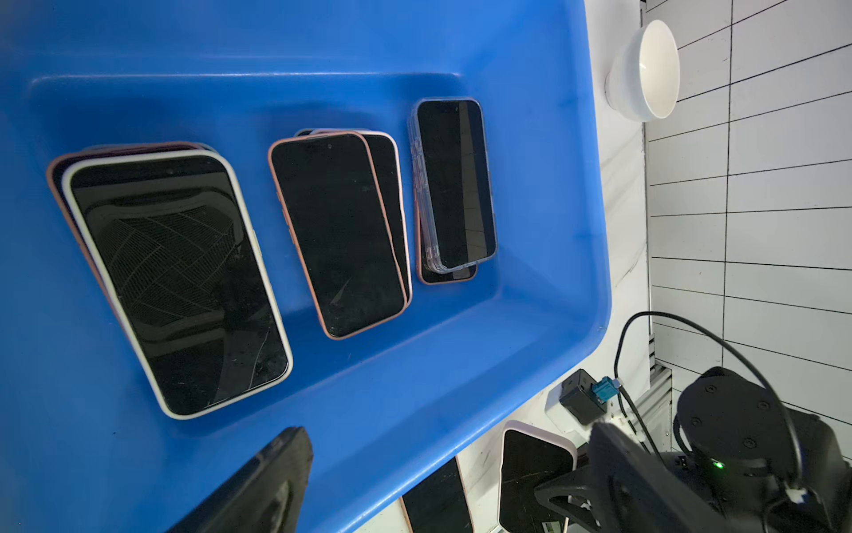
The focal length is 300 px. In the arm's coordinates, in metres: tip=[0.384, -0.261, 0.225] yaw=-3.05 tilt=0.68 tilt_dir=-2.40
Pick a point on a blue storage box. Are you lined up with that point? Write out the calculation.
Blue storage box: at (226, 74)
Going straight down, the gripper lands at: (322, 319)
Gap right in the image ≈ -0.057 m
Gap up in the image ≈ 0.172 m
Image right, in the arm's axes = (cos(yaw), sin(yaw)) = (cos(-3.05), sin(-3.05)) = (-0.996, -0.091)
Image up, in the arm's axes = (-sin(yaw), cos(yaw)) = (0.091, -0.996)
Move = gap right × image right + gap up × image up = -0.057 × (-0.996, -0.091) + 0.172 × (0.091, -0.996) = (0.072, -0.166) m
Goal = tip + move = (0.384, -0.261) + (0.072, -0.166) = (0.456, -0.427) m
Distance to move = √(0.072² + (-0.166)²) = 0.181 m
Lined up (within 0.02 m)? 0.181 ≥ 0.02, so no
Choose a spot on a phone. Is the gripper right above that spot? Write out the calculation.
Phone: at (158, 208)
Going straight down, the gripper lands at: (322, 319)
Gap right in the image ≈ -0.090 m
Gap up in the image ≈ 0.077 m
Image right, in the arm's axes = (cos(yaw), sin(yaw)) = (cos(-3.05), sin(-3.05)) = (-0.996, -0.091)
Image up, in the arm's axes = (-sin(yaw), cos(yaw)) = (0.091, -0.996)
Move = gap right × image right + gap up × image up = -0.090 × (-0.996, -0.091) + 0.077 × (0.091, -0.996) = (0.097, -0.069) m
Goal = tip + move = (0.384, -0.261) + (0.097, -0.069) = (0.481, -0.330) m
Distance to move = √(0.097² + (-0.069)²) = 0.119 m
Lined up (within 0.02 m)? 0.119 ≥ 0.02, so no
